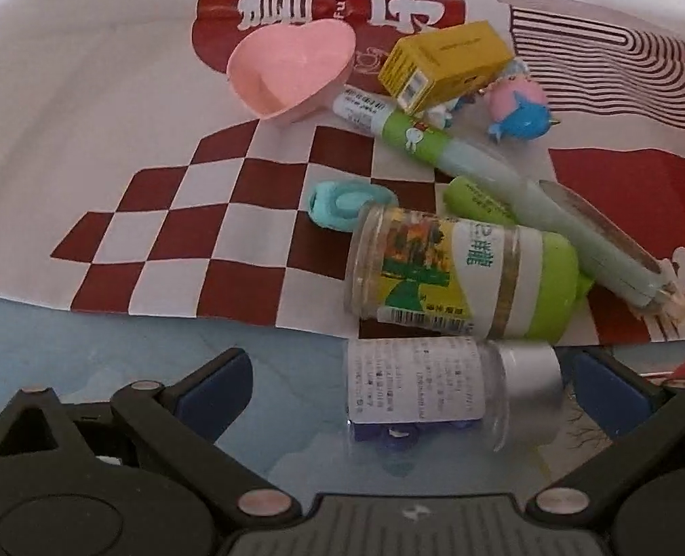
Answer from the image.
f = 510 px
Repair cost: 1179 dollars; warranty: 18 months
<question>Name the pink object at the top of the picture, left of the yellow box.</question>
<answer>A heart-shaped bowl</answer>
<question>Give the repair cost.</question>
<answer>1179 dollars</answer>
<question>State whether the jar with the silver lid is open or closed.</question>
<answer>Closed, lying on its side</answer>
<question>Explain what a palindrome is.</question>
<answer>A palindrome is a word or phrase that reads the same forwards and backwards.</answer>
<question>How far away does the yellow box @ (445, 65) sit from the point where this was shot in centimeters? No need to be exact. Don't use digits.</question>
<answer>twenty-three centimetres</answer>
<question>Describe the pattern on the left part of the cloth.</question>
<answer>It has a checkerboard pattern of dark red and white squares.</answer>
